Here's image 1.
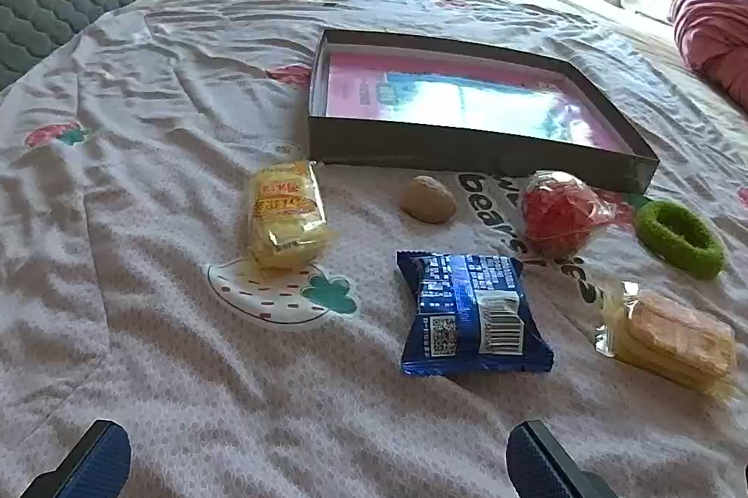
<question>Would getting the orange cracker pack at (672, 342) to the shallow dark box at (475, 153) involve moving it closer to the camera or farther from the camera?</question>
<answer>farther</answer>
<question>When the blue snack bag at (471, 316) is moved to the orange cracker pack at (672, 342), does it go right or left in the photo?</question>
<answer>right</answer>
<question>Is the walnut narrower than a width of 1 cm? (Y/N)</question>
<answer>N</answer>
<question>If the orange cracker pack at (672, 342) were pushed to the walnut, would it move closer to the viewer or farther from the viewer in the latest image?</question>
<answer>farther</answer>
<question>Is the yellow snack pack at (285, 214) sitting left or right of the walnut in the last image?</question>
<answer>left</answer>
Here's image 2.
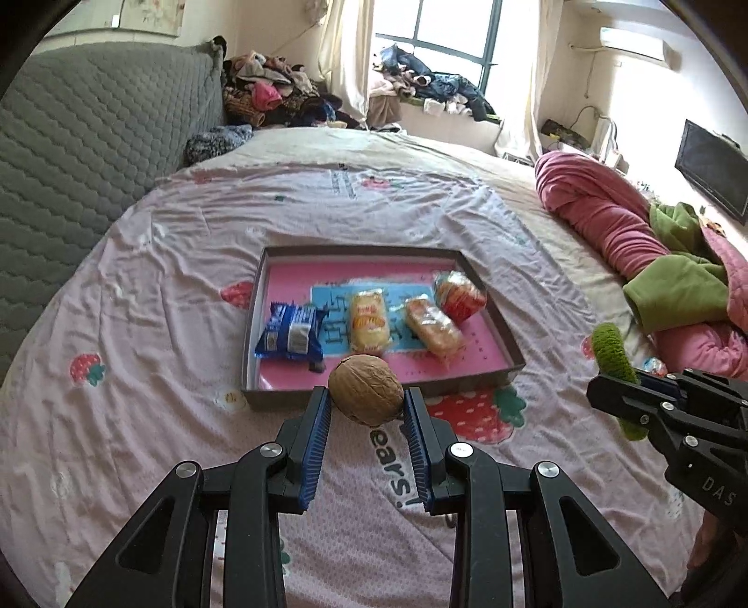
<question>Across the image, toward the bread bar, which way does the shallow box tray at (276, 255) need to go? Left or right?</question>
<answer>right</answer>
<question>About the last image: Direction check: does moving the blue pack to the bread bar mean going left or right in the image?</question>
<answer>right</answer>
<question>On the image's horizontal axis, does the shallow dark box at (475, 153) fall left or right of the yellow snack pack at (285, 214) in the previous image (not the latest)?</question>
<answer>right</answer>
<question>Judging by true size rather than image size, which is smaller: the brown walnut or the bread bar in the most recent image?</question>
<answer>brown walnut</answer>
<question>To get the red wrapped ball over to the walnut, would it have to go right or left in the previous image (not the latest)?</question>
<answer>left</answer>
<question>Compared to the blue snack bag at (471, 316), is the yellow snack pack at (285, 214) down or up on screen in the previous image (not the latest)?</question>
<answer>up</answer>
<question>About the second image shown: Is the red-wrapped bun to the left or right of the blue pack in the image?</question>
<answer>right</answer>
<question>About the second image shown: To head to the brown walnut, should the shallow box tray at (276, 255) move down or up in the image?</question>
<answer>down</answer>
